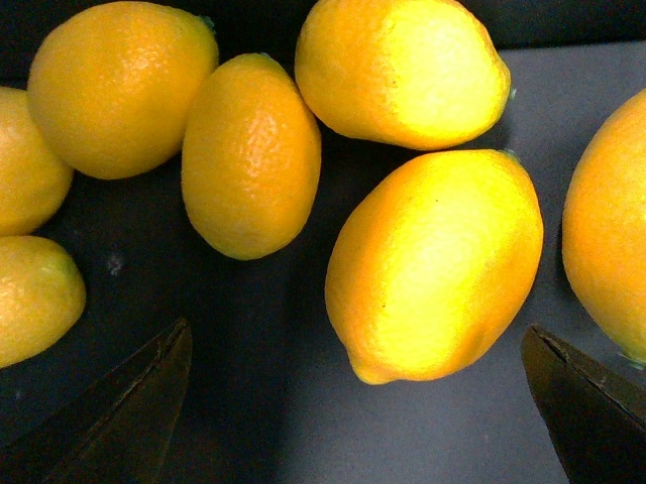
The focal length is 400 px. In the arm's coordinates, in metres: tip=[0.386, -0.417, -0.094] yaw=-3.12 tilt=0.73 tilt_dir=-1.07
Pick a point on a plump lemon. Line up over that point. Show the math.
Plump lemon: at (433, 263)
Where the gripper would land: (376, 330)
Offset right in the picture ≈ 0.016 m
Offset up in the picture ≈ 0.020 m
Picture right, in the arm's axes = (cos(yaw), sin(yaw)) = (cos(-3.12), sin(-3.12)) = (-1.000, -0.022)
Picture up, in the arm's axes = (-sin(yaw), cos(yaw)) = (0.022, -1.000)
Move = offset right × picture right + offset up × picture up = 0.016 × (-1.000, -0.022) + 0.020 × (0.022, -1.000) = (-0.016, -0.020) m
Target = tip + move = (0.386, -0.417) + (-0.016, -0.020) = (0.370, -0.437) m
Distance to move = √((-0.016)² + (-0.020)²) = 0.026 m
Lined up to begin with (within 0.02 m)? 0.026 ≥ 0.02, so no
